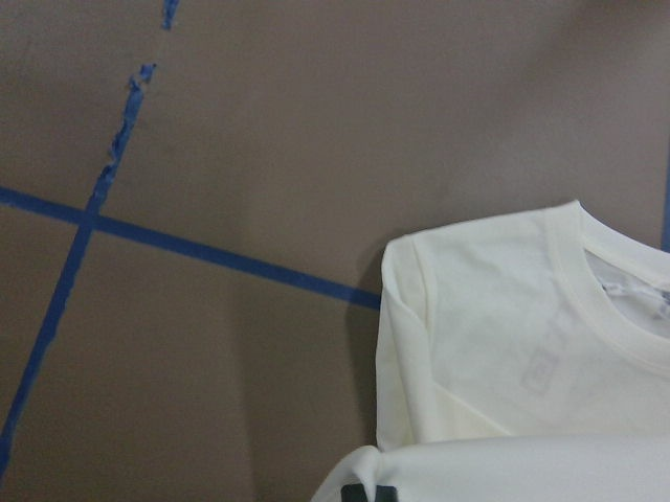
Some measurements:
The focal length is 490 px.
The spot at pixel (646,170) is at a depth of 36.8 cm.
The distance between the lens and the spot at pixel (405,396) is 30.0 cm.
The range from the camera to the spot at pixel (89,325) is 30.0 cm.
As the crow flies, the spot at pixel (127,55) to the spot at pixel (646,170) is 38.8 cm.
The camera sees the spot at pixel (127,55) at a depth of 33.5 cm.
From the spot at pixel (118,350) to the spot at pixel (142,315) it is 2.5 cm.
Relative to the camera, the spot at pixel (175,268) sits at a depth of 31.2 cm.
